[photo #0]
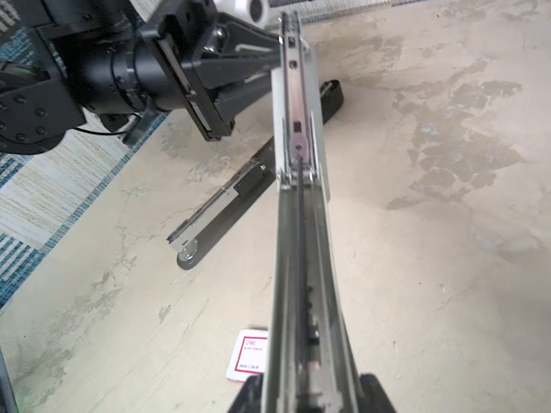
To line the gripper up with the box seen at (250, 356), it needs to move 4.9 cm to the left.
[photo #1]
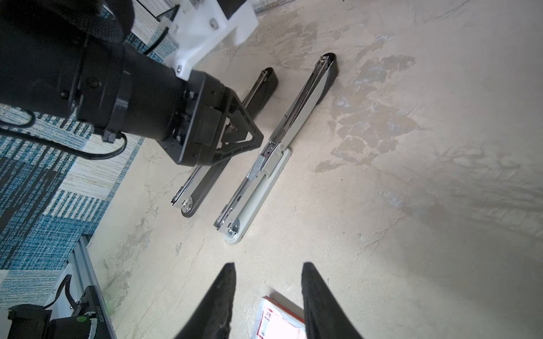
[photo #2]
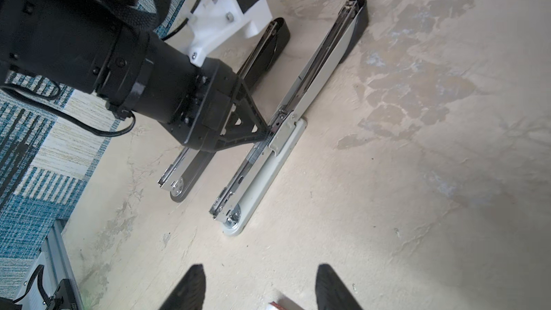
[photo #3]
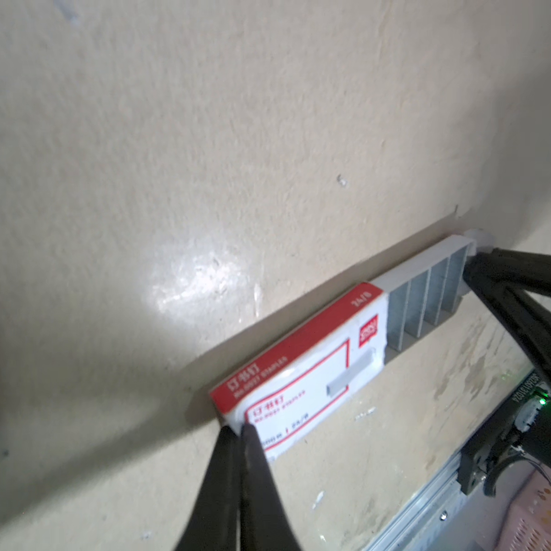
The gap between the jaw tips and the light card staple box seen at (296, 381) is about 2.6 cm.
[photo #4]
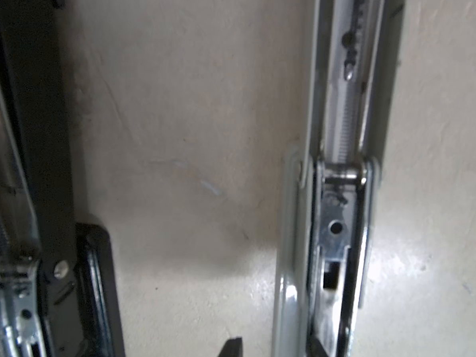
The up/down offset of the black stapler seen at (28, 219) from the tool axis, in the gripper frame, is 4.5 cm up.
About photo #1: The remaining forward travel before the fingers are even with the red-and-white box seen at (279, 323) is 4.5 cm.
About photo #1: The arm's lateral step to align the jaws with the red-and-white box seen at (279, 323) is 1.3 cm to the right.
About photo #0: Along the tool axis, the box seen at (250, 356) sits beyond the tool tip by 12.5 cm.
